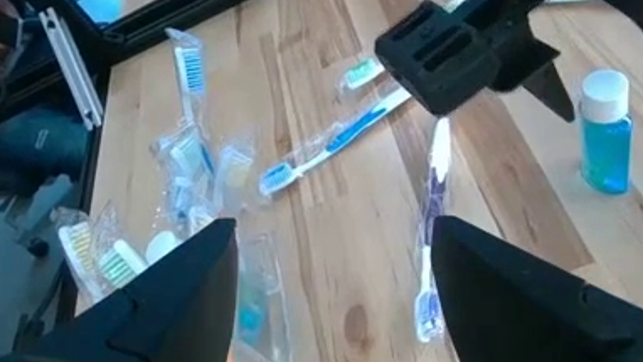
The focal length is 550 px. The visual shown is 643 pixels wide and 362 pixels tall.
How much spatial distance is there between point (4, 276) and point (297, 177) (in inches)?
71.67

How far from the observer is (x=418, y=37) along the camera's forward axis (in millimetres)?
229

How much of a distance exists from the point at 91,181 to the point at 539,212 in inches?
17.47

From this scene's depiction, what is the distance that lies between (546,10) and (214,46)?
14.08 inches

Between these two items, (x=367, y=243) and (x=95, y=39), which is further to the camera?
(x=95, y=39)

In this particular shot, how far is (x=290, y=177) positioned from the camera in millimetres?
462

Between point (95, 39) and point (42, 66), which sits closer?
point (95, 39)

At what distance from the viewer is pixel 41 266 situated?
1825 mm

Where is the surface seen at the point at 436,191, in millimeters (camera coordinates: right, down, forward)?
(82, 7, 396)

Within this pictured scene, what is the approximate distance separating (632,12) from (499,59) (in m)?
0.049

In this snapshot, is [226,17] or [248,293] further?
[226,17]

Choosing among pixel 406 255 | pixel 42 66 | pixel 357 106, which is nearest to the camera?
pixel 406 255

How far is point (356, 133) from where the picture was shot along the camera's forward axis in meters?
0.461

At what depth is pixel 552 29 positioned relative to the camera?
44.4 centimetres

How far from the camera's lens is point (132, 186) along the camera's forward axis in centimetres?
54.5

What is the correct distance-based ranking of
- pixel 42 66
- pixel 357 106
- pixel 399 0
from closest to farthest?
pixel 357 106, pixel 399 0, pixel 42 66

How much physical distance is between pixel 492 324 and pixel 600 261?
28.9cm

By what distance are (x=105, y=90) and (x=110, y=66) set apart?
0.132ft

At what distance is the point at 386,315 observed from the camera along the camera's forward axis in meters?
0.368

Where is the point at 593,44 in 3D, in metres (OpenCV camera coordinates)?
(0.209, -0.105, 0.421)

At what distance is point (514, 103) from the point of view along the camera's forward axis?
420 millimetres

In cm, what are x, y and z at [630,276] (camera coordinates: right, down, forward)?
(17.6, 5.4, 32.4)

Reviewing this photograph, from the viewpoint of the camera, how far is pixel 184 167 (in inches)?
10.57
